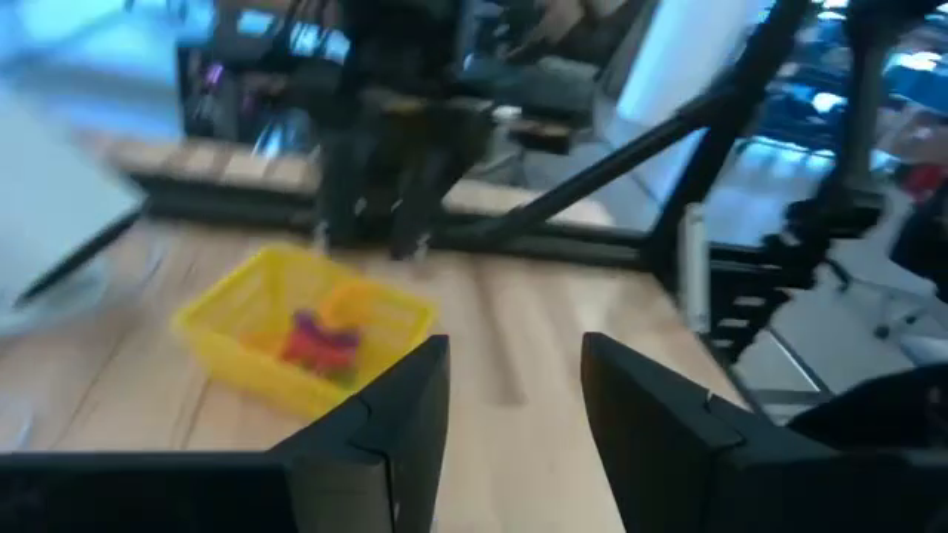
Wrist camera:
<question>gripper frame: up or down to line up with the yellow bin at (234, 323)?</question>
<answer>down</answer>
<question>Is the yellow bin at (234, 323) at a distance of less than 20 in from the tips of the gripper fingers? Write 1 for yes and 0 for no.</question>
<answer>1</answer>
